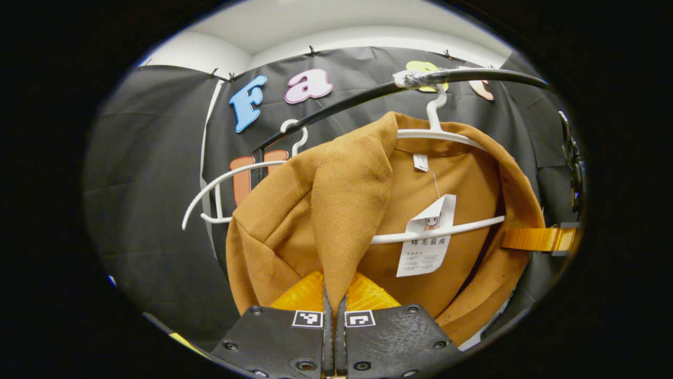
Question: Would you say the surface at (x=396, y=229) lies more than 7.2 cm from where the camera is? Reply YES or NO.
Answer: YES

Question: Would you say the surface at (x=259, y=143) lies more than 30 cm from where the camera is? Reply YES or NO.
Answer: YES

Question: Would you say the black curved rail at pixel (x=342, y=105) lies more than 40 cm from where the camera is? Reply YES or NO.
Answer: NO

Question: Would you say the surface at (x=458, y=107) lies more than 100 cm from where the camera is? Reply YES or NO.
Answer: NO

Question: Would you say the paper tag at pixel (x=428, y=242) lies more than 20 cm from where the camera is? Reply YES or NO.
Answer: NO

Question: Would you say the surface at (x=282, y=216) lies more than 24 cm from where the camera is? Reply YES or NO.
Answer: NO

